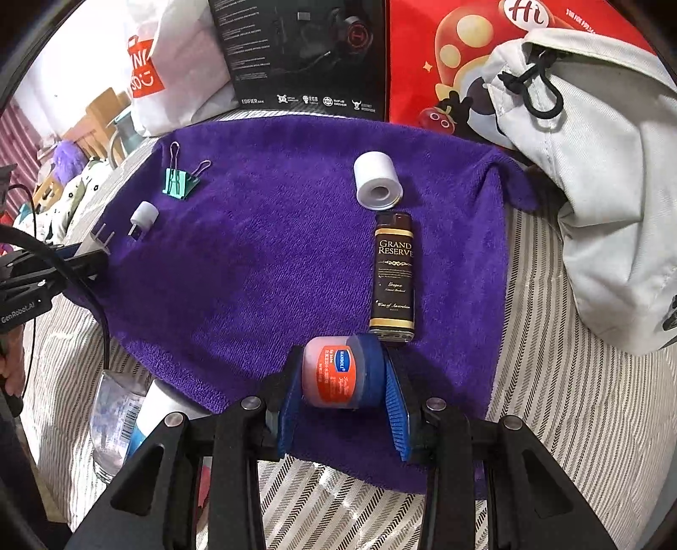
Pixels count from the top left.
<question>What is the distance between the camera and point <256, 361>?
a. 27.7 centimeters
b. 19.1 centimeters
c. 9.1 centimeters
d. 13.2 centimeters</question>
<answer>d.</answer>
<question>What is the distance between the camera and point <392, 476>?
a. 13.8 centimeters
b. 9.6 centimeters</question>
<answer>b.</answer>
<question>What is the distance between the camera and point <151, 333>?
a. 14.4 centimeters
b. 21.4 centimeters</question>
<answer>a.</answer>
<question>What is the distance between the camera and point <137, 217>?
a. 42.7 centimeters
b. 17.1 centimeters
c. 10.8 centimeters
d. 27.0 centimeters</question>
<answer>b.</answer>
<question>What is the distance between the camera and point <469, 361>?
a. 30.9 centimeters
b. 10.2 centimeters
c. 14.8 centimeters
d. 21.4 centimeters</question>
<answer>b.</answer>
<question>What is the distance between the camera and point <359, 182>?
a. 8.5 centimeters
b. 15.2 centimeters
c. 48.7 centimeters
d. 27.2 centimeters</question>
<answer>b.</answer>
